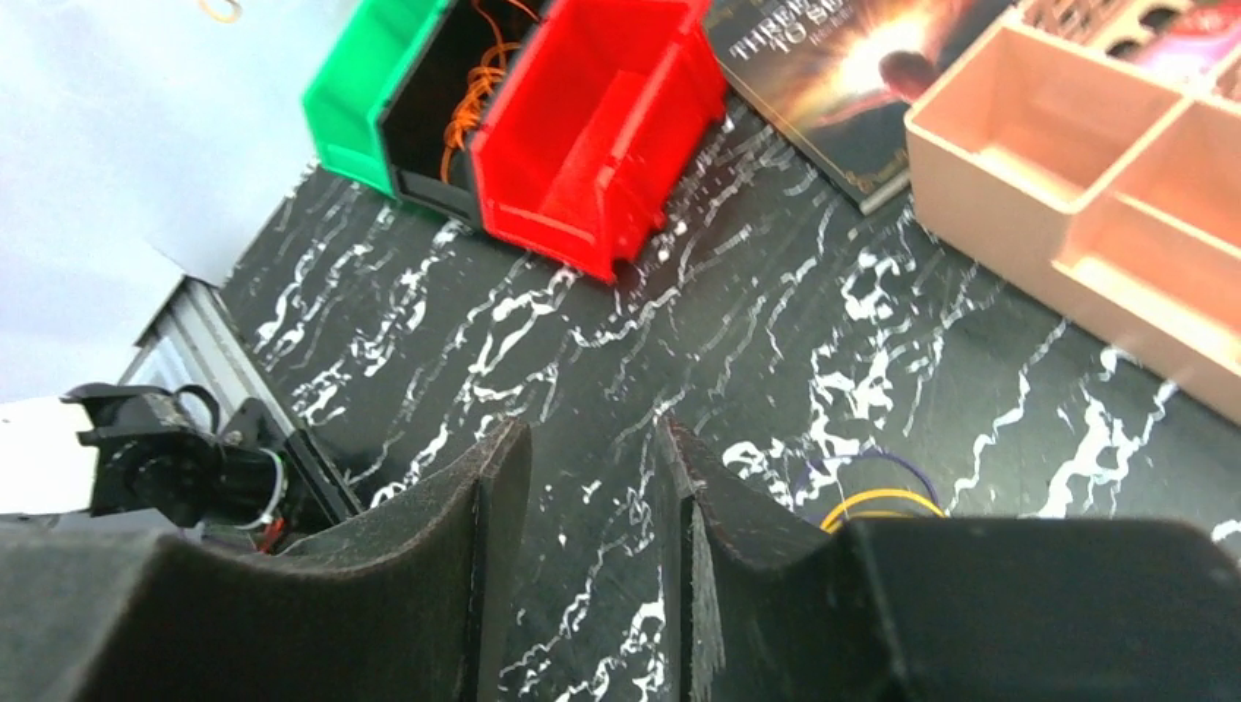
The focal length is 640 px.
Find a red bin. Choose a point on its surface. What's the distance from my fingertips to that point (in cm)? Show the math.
Where the fingertips would meet: pixel (588, 432), depth ≈ 14.9 cm
Red bin: pixel (609, 101), depth ≈ 49.4 cm
Ahead = object depth − fingertip depth = 49.4 − 14.9 = 34.5 cm
Right of the fingertips ≈ -0.2 cm
Down from the fingertips ≈ -21.7 cm
Distance = √(ahead² + right² + down²) = √(34.5² + (-0.2)² + (-21.7)²) = 40.8 cm
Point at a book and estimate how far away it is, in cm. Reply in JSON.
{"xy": [829, 62], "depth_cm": 41.1}
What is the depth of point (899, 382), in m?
0.337
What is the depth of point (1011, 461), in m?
0.303
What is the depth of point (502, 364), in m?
0.462
